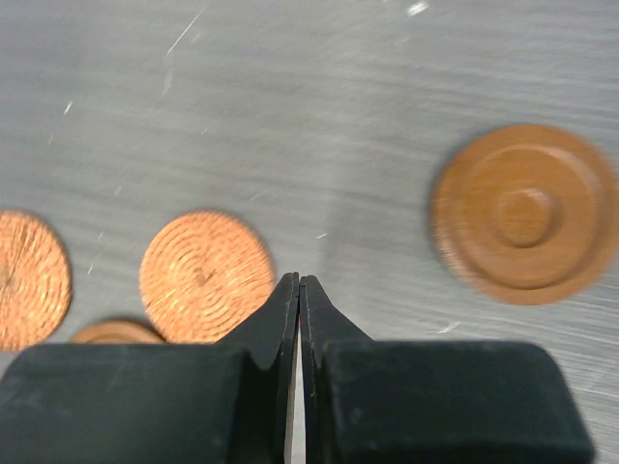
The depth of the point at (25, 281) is 28.7 cm.
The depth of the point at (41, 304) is 28.5 cm.
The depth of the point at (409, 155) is 25.0 cm.
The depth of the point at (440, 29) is 24.6 cm.
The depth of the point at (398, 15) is 25.0 cm.
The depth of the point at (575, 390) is 23.6 cm.
